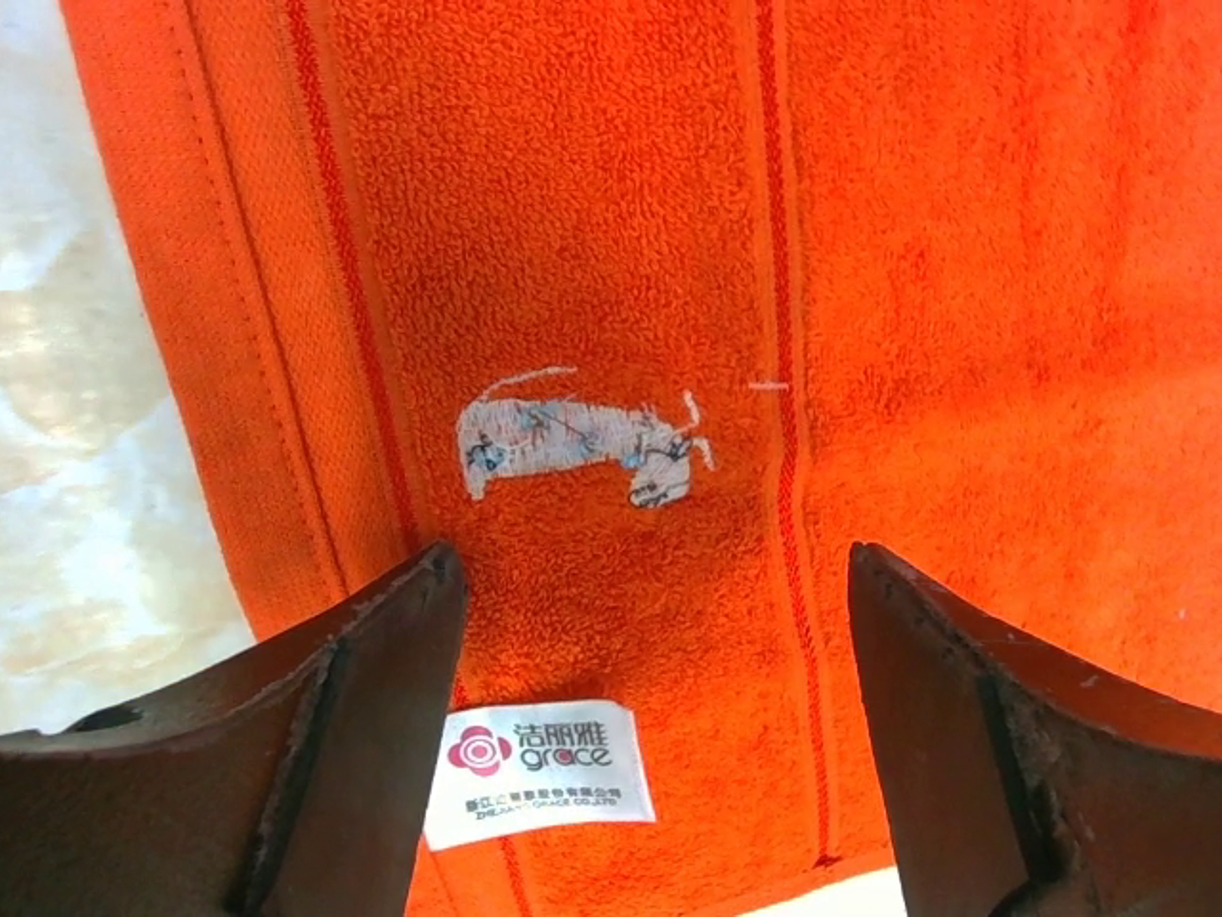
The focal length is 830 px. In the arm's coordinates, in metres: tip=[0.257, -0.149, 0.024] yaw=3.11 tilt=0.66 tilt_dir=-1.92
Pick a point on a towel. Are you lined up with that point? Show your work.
Towel: pixel (665, 295)
Where the gripper would land if lowered vertically: (640, 546)
Error right in the image ≈ 0.004 m
Error up in the image ≈ 0.048 m
Image right, in the arm's axes = (cos(yaw), sin(yaw)) = (cos(3.11), sin(3.11)) = (-1.000, 0.032)
Image up, in the arm's axes = (-sin(yaw), cos(yaw)) = (-0.032, -1.000)
Move = error right * image right + error up * image up = 0.004 * (-1.000, 0.032) + 0.048 * (-0.032, -1.000) = (-0.006, -0.048) m
New position = tip + move = (0.257, -0.149) + (-0.006, -0.048) = (0.251, -0.197) m
Length of the move = sqrt((-0.006)^2 + (-0.048)^2) = 0.048 m
Lined up (within 0.02 m)? 0.048 >= 0.02, so no
